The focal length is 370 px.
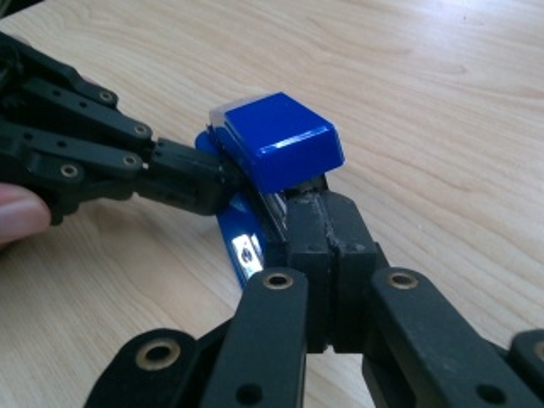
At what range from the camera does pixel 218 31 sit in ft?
1.040

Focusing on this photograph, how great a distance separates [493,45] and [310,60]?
0.130m

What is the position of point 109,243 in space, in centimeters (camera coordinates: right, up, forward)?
(-8.2, -2.0, 19.1)

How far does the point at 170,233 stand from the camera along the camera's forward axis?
189 millimetres

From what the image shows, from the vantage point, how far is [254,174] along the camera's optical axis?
12.9 centimetres

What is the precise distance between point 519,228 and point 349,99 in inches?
4.91

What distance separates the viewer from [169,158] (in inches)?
6.02

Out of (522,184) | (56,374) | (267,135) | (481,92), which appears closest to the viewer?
(267,135)

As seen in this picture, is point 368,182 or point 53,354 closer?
point 53,354

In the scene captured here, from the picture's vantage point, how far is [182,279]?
172 millimetres

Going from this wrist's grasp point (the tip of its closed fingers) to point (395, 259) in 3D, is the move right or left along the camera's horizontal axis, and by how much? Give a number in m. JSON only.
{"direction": "right", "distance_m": 0.041}

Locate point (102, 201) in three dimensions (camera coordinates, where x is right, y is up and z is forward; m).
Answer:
(-0.094, 0.001, 0.210)

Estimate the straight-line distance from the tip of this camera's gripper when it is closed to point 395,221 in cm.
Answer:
7.7

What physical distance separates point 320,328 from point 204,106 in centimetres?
20.5

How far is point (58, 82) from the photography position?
0.150 m

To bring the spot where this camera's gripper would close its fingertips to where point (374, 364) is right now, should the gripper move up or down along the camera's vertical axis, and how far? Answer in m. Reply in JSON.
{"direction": "down", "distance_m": 0.025}

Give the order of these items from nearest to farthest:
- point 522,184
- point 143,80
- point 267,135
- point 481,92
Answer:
point 267,135 → point 522,184 → point 481,92 → point 143,80

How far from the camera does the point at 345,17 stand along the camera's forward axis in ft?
0.996

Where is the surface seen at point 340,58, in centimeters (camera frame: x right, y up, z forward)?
(5.0, 10.6, 26.7)

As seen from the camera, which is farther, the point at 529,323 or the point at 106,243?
the point at 106,243

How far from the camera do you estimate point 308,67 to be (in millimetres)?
266

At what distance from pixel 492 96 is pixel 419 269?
134mm

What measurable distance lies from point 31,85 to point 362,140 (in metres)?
0.159

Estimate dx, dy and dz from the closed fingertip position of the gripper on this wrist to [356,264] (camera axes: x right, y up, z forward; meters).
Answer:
(0.003, -0.006, -0.038)

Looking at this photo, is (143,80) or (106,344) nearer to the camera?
(106,344)

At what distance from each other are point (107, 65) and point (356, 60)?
0.199 meters

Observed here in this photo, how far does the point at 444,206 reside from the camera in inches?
6.89
